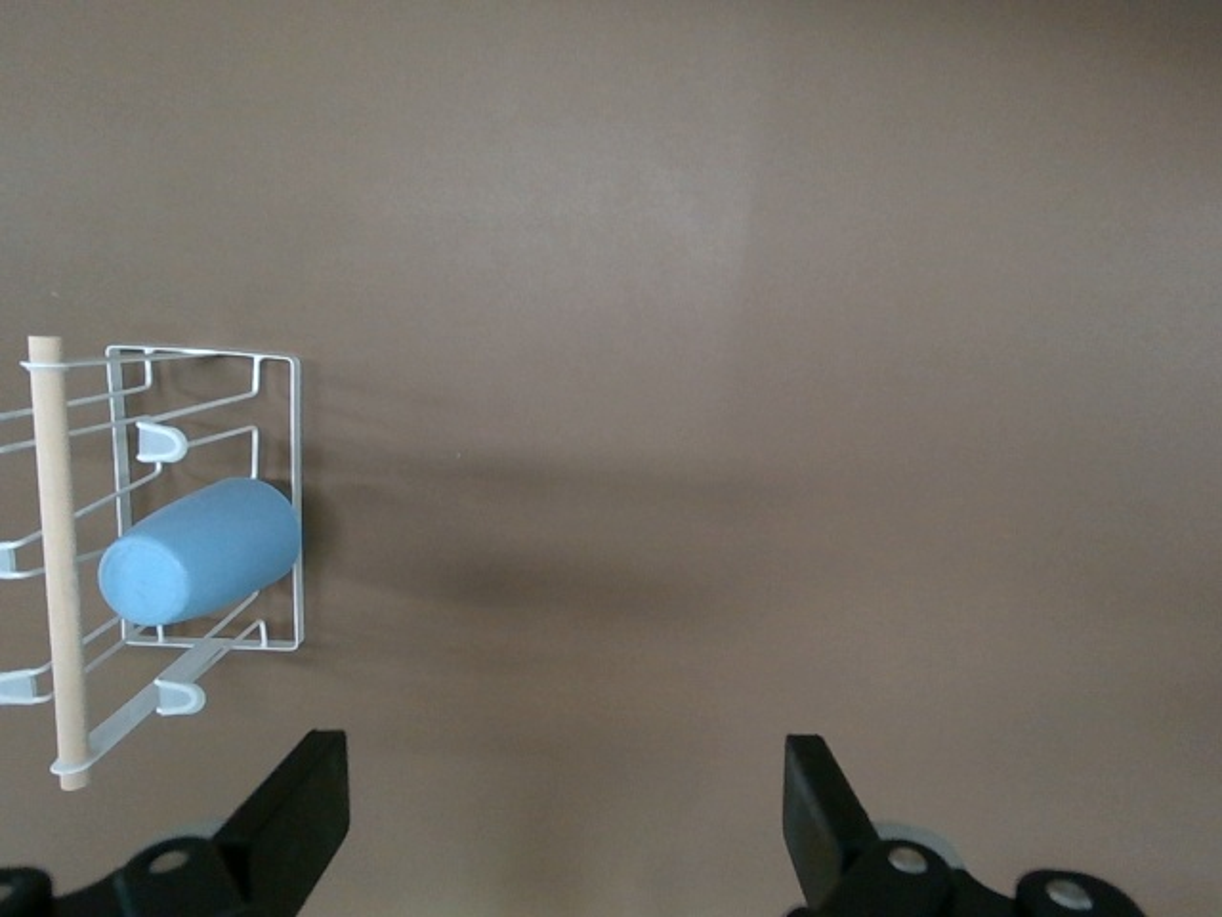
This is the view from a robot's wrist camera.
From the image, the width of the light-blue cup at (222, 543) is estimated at 6.7cm.
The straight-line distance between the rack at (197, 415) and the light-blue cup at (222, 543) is 14.5cm.
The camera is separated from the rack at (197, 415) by 53.9cm.
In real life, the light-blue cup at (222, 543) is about 12.5cm long.
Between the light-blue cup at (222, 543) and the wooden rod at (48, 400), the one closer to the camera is the wooden rod.
